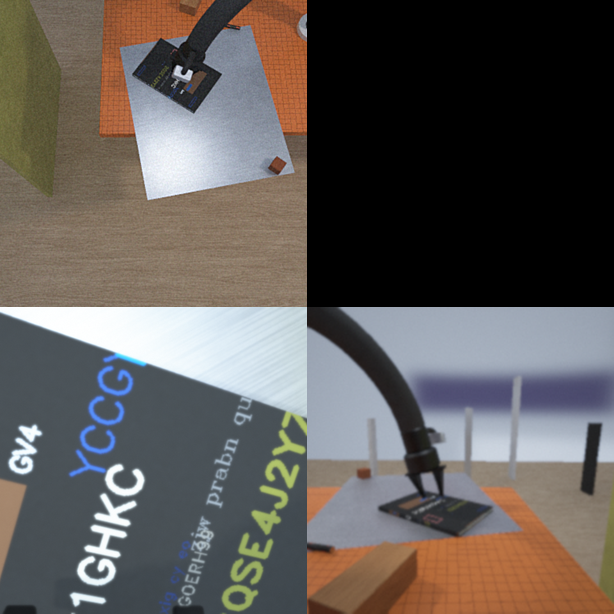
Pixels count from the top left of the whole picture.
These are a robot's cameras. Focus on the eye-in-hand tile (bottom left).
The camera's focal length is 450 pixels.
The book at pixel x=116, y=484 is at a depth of 12.6 cm.
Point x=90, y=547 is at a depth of 12.8 cm.
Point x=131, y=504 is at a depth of 12.9 cm.
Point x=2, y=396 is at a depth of 11.5 cm.
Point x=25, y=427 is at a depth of 11.7 cm.
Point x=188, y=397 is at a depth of 12.7 cm.
